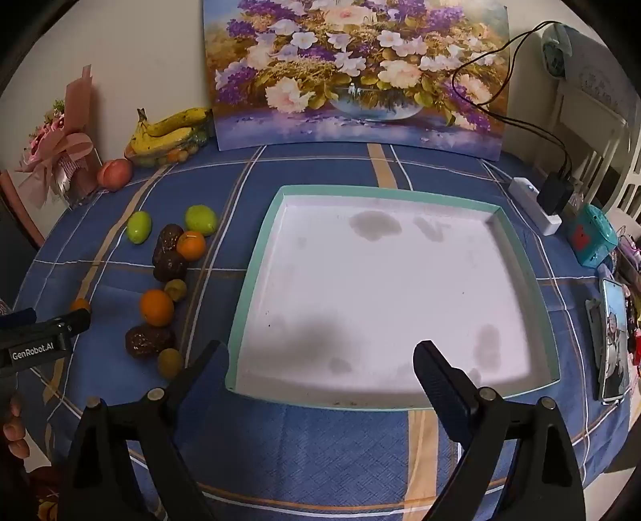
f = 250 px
Operator: Please report the distance between the lens and the surface at 257,425. [cm] Format: JSON
Robot: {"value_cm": 16.2}
Operator: Measure how far the surface at 383,342 and the surface at 257,425 are from each other. [cm] Format: JSON
Robot: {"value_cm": 12.2}
Operator: Say whether the surface at 446,277 sits closer to the lens than the surface at 454,429 does. Format: JSON
Robot: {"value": false}
Operator: what depth is the surface at 383,342 at
[cm] Format: JSON
Robot: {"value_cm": 19.6}
Operator: how far the surface at 446,277 from the surface at 452,315
[cm] Format: JSON
Robot: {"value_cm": 4.3}
Operator: What depth would a depth sensor at the camera report for the surface at 482,352? [cm] Format: JSON
Robot: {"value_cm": 18.1}
